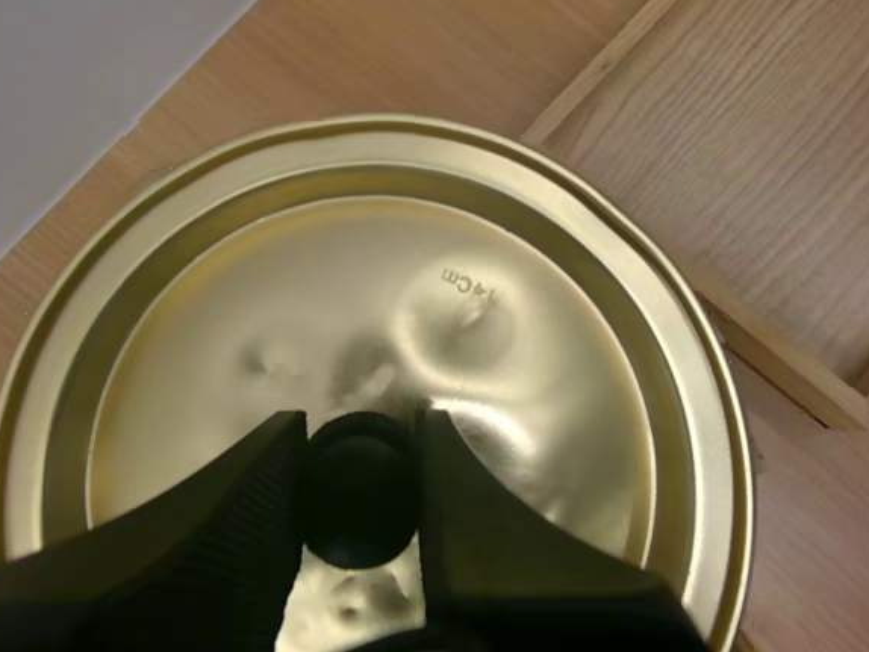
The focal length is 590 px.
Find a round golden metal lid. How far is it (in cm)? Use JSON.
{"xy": [382, 263], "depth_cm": 14.8}
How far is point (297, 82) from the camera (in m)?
0.268
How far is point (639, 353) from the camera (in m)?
0.140
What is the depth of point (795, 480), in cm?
21.7
